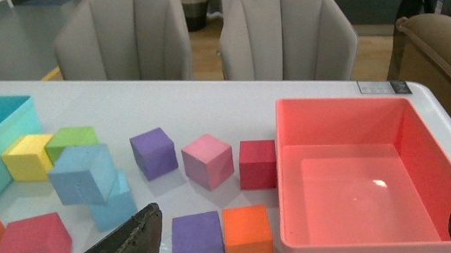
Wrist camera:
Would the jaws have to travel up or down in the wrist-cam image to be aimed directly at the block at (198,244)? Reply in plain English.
Down, in its own frame.
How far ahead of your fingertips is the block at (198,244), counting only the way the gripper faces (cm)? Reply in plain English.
Looks like 21.8 cm.
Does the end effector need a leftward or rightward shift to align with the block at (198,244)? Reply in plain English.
That's left.
